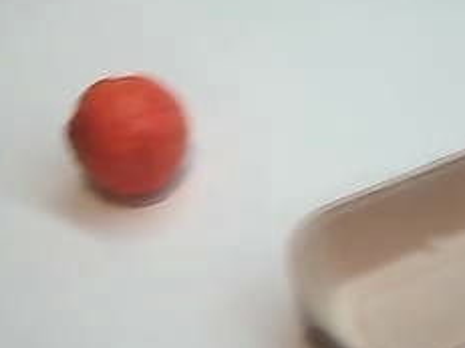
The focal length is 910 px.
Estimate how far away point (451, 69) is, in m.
0.643
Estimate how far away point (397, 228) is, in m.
0.510
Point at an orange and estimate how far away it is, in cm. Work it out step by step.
Pixel: (129, 133)
Endpoints: (69, 140), (190, 140)
Apparent size = 190 - 69 = 121 px
Physical size ~ 7.4 cm
Distance = focal length * physical size / apparent size = 910 * 7.4 / 121 = 55.7 cm
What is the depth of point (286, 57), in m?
0.674
